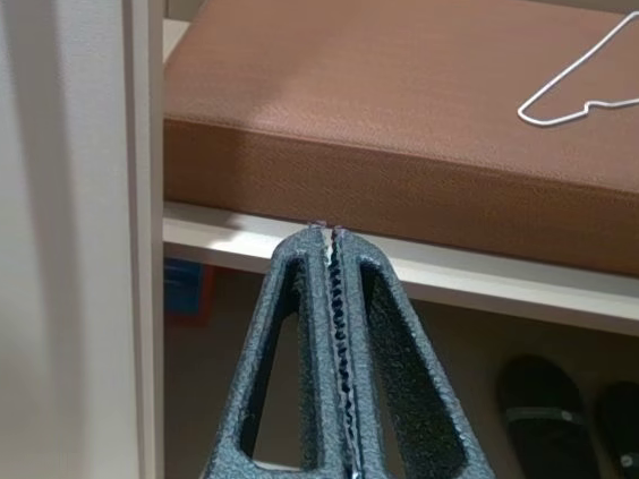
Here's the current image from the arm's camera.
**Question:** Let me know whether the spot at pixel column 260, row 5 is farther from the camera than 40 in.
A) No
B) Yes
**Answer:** A

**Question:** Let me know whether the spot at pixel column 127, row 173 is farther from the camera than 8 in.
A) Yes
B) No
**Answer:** A

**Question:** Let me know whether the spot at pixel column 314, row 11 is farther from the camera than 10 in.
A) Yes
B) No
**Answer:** A

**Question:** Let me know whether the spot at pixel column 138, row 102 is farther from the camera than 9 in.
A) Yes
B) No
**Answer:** A

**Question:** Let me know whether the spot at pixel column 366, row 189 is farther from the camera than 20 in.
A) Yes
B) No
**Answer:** A

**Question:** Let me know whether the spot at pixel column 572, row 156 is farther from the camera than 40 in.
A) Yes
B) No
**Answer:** B

